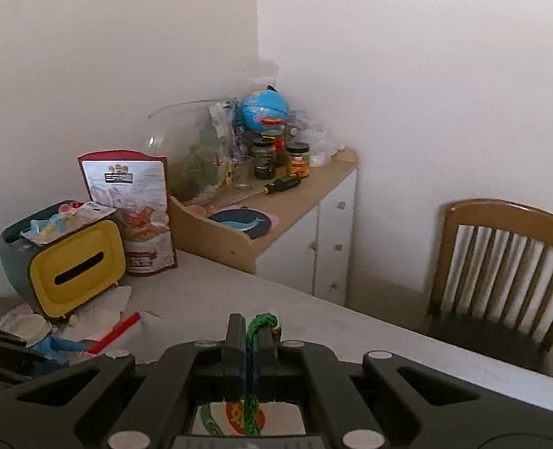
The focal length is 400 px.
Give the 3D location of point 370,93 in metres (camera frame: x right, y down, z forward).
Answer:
(0.275, -0.376, 1.086)

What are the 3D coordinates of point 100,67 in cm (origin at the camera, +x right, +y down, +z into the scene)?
(-35.4, -32.2, 71.1)

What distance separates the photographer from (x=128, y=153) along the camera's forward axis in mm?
624

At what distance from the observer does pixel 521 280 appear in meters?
0.971

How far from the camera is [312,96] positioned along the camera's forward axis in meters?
1.178

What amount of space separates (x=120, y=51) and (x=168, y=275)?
18.99 inches

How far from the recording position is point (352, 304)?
1415 mm

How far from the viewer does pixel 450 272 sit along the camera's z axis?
1.071m

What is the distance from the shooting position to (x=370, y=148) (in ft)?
3.794

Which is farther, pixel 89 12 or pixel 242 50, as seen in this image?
pixel 242 50

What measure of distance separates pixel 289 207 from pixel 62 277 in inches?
20.23

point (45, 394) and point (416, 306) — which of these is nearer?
point (45, 394)

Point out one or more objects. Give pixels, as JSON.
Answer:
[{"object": "green cord", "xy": [257, 324]}]

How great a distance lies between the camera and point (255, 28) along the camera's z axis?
1.142 m

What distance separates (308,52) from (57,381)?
3.924 ft

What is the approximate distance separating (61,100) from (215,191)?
41.0 centimetres

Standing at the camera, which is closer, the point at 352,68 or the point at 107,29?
the point at 107,29

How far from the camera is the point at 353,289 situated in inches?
54.81
